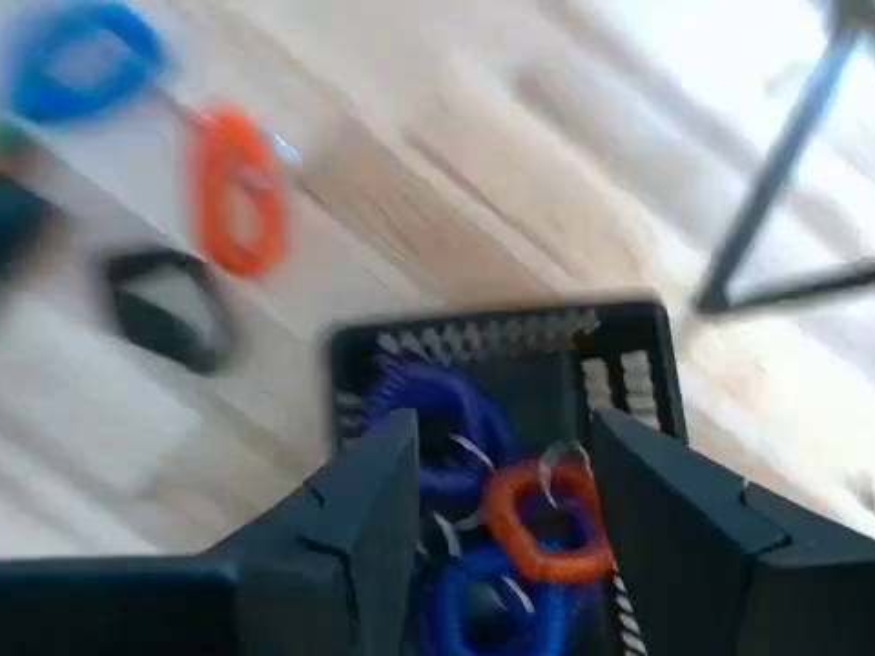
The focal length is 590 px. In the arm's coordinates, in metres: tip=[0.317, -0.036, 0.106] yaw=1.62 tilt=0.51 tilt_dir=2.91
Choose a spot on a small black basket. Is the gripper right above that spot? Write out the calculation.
Small black basket: pixel (631, 365)
Where the gripper would land: (444, 415)
Offset right in the image ≈ 0.065 m
Offset up in the image ≈ 0.018 m
Image right, in the arm's axes = (cos(yaw), sin(yaw)) = (cos(1.62), sin(1.62)) = (-0.049, 0.999)
Image up, in the arm's axes = (-sin(yaw), cos(yaw)) = (-0.999, -0.049)
Move = offset right * image right + offset up * image up = 0.065 * (-0.049, 0.999) + 0.018 * (-0.999, -0.049) = (-0.021, 0.064) m
Goal = tip + move = (0.317, -0.036) + (-0.021, 0.064) = (0.296, 0.028) m
Length of the move = sqrt((-0.021)^2 + 0.064^2) = 0.067 m
Lined up (within 0.02 m)? 0.067 >= 0.02, so no
